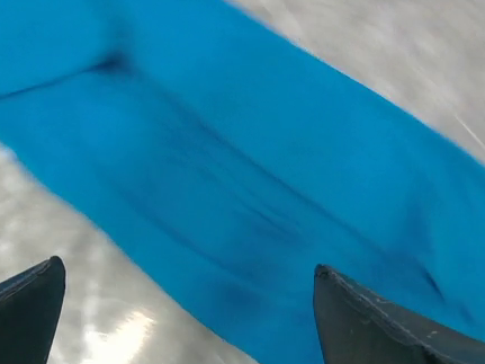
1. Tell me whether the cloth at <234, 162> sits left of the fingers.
Nope
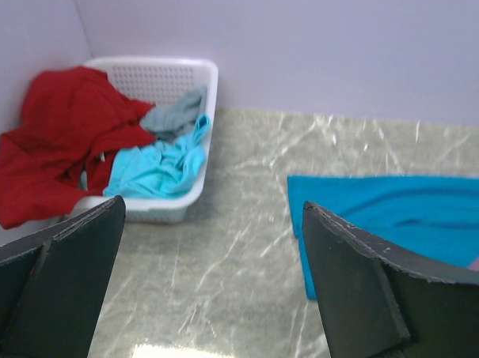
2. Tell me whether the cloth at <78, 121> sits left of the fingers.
Yep
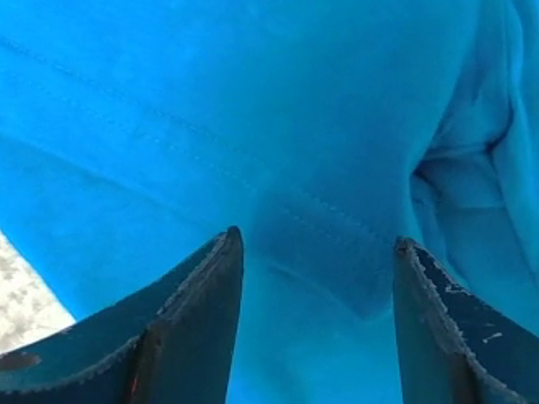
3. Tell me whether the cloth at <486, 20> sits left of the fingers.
Nope
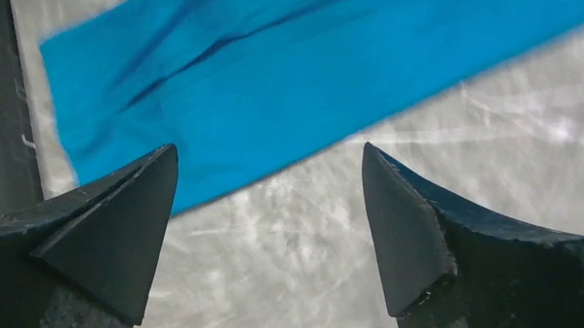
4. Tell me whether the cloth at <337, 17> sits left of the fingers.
Nope
